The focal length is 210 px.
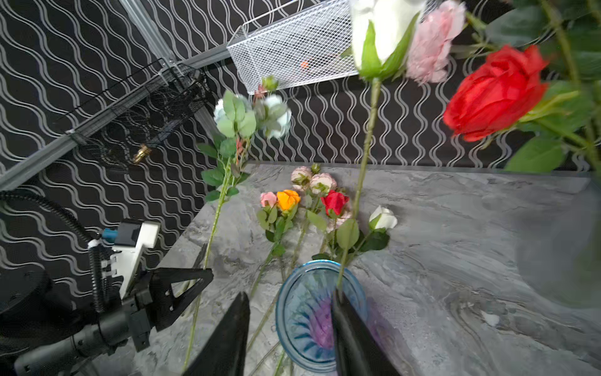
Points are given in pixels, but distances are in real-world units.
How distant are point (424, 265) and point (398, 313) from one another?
0.335 ft

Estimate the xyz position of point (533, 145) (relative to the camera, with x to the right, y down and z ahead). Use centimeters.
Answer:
(23.4, -3.4, 20.1)

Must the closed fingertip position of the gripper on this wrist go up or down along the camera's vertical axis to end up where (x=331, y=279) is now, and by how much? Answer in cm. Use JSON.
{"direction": "down", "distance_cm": 6.0}

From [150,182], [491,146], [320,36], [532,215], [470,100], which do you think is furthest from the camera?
[150,182]

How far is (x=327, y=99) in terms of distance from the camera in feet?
1.95

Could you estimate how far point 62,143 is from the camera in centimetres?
51.5

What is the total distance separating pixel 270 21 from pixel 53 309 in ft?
2.01

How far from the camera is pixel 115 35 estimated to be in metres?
0.61

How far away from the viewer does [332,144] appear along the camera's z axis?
0.69 meters

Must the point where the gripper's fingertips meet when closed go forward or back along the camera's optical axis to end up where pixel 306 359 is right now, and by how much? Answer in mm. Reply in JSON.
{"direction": "forward", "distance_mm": 113}

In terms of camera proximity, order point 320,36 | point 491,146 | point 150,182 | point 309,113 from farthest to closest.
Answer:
1. point 150,182
2. point 309,113
3. point 491,146
4. point 320,36

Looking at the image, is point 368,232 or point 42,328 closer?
point 42,328

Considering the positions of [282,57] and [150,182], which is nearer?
[282,57]

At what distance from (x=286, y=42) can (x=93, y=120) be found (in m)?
0.55

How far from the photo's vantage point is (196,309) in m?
0.50

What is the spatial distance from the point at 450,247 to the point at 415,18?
41.8 cm

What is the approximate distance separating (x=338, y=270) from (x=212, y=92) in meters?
0.74

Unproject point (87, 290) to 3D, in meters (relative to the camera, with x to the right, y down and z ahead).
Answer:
(-0.565, 0.282, 0.587)

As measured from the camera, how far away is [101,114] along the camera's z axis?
567 mm

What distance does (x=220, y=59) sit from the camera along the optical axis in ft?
1.98

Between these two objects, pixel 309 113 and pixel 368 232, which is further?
pixel 309 113

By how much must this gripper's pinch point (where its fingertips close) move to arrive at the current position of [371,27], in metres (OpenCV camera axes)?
(0.059, -0.154, 0.055)

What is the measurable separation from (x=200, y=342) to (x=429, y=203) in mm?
596

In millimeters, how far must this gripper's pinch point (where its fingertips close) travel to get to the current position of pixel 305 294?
180

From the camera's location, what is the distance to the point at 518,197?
43.2 cm

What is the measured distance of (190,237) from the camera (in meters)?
0.71

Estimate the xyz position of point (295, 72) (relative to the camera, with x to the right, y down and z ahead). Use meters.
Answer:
(0.013, -0.212, 0.433)
